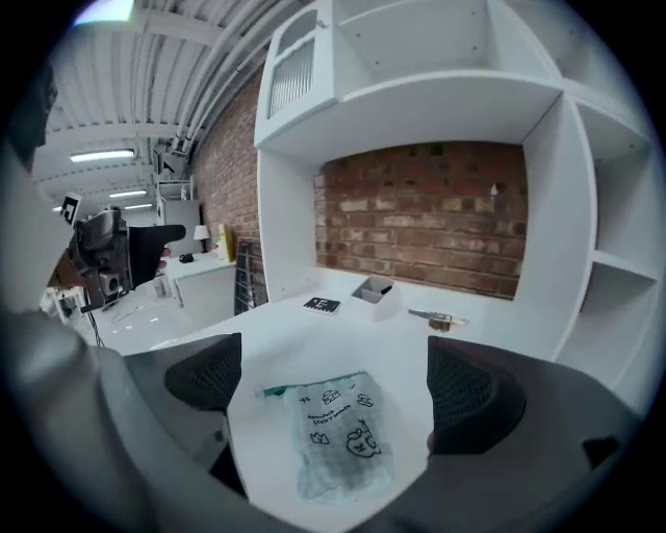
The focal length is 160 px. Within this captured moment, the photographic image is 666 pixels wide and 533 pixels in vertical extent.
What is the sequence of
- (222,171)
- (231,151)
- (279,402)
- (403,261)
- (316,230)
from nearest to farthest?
(279,402) → (403,261) → (316,230) → (231,151) → (222,171)

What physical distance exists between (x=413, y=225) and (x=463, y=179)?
0.21 m

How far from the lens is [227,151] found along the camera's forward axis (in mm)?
1139

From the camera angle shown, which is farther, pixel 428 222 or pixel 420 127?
pixel 428 222

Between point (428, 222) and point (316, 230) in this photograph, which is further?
point (316, 230)

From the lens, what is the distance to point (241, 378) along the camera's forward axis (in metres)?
0.22

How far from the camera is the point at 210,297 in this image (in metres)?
0.99

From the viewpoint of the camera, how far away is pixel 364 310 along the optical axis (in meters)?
0.40

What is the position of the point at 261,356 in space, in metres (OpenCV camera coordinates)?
(-0.146, 0.195, 0.279)

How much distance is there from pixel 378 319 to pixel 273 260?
0.36 metres

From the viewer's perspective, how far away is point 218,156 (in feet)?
4.24

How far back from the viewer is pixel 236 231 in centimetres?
122.4

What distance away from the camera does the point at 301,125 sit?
29.9 centimetres

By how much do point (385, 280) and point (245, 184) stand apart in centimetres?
117.8

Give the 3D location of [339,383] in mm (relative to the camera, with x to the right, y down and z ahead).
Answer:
(11, 184, 203)

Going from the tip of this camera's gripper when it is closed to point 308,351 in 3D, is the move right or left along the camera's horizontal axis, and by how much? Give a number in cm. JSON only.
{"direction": "left", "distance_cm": 4.4}

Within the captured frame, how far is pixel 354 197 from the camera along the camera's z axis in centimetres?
57.1

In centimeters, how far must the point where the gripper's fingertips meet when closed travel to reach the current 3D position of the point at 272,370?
23.2

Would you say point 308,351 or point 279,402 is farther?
point 308,351

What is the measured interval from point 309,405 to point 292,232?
1.616ft

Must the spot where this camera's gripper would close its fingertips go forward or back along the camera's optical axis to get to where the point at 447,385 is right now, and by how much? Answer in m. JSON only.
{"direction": "back", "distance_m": 0.054}

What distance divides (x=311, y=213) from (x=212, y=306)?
106.0cm

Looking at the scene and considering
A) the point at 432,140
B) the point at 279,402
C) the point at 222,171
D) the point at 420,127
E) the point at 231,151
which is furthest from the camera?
the point at 222,171

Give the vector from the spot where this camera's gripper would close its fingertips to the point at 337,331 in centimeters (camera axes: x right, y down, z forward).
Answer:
(1.9, 11.5, 25.7)

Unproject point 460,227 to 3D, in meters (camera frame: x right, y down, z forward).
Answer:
(0.385, -0.106, 0.389)

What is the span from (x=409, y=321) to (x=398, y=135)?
19.74 inches

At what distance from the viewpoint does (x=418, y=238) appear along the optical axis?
18.54 inches
